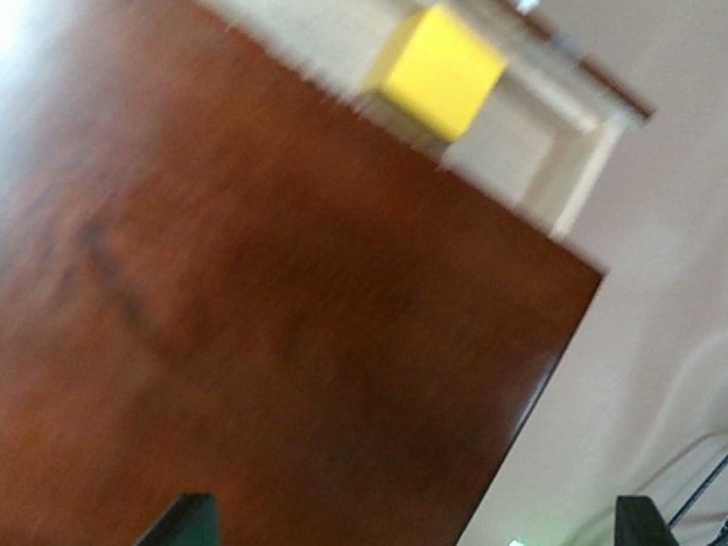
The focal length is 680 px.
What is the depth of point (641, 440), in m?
0.692
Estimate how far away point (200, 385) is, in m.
0.294
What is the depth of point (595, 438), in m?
0.666
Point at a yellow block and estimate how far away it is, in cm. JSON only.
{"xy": [438, 70], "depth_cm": 38.9}
